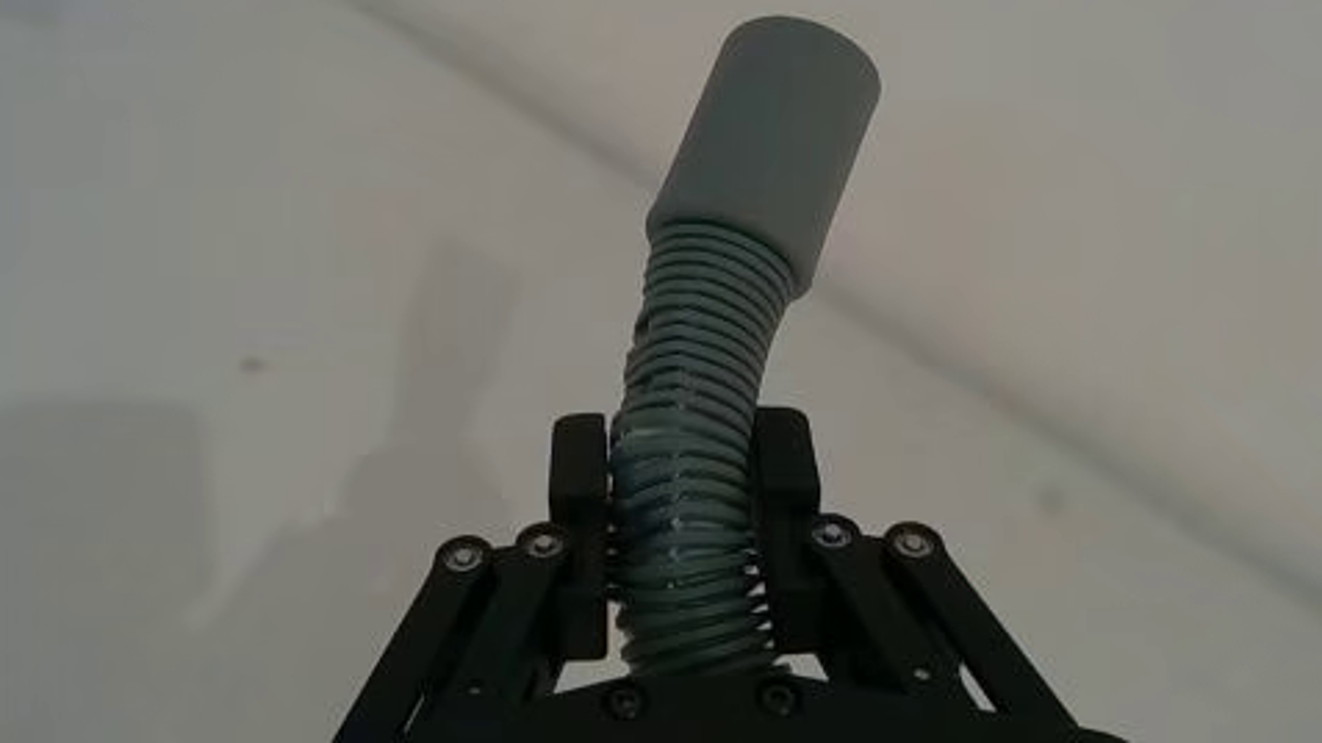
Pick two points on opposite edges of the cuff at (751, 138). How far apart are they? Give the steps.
Physical span ≈ 2.7 cm
Edges: (694, 114), (847, 180)
Span in the image = √((847 − 694)² + (180 − 114)²) = 167 px
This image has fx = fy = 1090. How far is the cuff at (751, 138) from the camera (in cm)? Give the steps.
Distance from the camera = focal length × physical span ÷ span in the image = 1090 × 2.7 ÷ 167 = 17.6 cm
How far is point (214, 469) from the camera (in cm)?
25.2
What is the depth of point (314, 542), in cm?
25.3
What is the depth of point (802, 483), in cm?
15.5
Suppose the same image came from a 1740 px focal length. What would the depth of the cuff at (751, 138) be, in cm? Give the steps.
Distance from the camera = focal length × physical span ÷ span in the image = 1740 × 2.7 ÷ 167 = 28.1 cm
